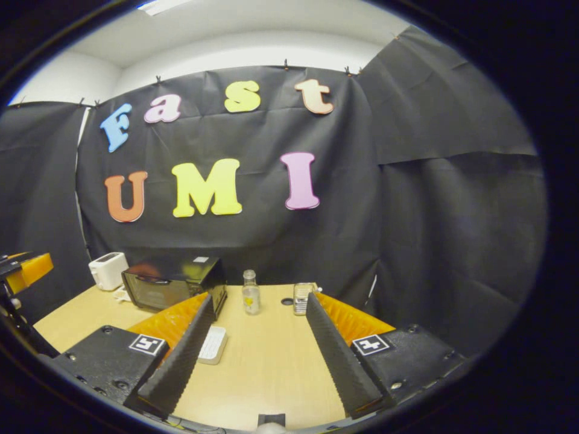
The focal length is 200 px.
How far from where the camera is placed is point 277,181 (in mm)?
868

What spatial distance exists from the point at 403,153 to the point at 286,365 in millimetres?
961

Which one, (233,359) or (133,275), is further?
(133,275)

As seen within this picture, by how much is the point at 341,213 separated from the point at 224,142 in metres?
0.687

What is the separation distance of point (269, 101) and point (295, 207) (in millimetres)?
658

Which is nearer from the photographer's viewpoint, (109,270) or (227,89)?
(109,270)

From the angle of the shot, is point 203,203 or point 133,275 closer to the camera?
point 133,275

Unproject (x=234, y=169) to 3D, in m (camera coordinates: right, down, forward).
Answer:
(-0.253, -0.259, 0.851)

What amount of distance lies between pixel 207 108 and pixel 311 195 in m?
0.768

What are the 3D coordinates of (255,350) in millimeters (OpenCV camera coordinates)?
(-72, 411, 395)

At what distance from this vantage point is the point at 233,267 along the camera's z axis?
87.1cm

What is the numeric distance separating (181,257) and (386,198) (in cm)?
98.2

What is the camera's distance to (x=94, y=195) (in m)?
0.726

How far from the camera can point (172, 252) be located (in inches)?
32.54

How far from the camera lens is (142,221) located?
792 millimetres

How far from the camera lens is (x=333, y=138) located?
864 mm

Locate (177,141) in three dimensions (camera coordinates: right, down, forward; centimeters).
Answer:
(-56.3, -45.8, 80.4)

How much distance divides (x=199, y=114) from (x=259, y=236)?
801 mm

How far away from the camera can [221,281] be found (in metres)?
0.644

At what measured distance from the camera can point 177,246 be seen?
2.733 feet

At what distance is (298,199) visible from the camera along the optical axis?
87.7 cm

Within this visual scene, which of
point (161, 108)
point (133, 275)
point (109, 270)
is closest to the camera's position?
point (133, 275)

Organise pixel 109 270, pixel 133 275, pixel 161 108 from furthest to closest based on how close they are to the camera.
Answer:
pixel 161 108 → pixel 109 270 → pixel 133 275
